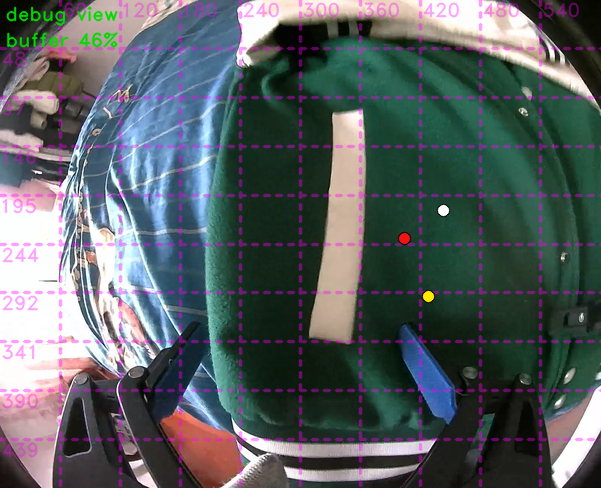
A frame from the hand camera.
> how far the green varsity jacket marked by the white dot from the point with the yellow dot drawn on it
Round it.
Around 5 cm, point to point.
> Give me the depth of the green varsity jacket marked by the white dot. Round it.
Estimated at 11 cm.
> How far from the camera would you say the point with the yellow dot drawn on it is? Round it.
I'd say 11 cm.
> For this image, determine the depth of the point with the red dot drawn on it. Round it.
12 cm.
